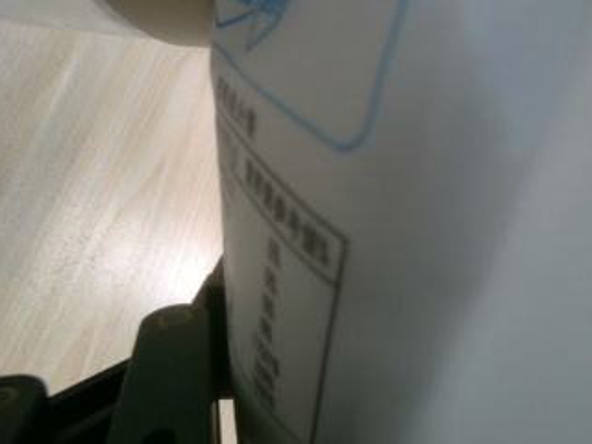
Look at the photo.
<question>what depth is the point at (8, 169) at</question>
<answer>0.132 metres</answer>
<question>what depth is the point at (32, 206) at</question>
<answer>0.142 metres</answer>
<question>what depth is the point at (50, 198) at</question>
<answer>0.149 metres</answer>
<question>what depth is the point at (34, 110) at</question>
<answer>0.137 metres</answer>
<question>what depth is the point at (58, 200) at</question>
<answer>0.152 metres</answer>
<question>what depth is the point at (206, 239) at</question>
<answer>0.269 metres</answer>
